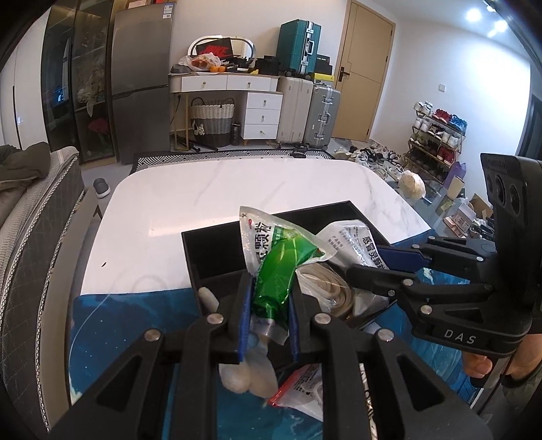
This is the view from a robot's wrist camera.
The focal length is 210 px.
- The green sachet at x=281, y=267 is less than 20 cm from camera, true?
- Yep
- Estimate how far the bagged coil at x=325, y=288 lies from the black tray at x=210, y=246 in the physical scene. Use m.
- 0.094 m
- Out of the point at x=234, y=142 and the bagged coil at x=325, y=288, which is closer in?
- The bagged coil at x=325, y=288
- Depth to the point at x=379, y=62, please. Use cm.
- 196.6 cm
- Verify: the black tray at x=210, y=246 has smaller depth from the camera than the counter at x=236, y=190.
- Yep
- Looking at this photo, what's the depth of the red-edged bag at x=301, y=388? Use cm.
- 11.2 cm
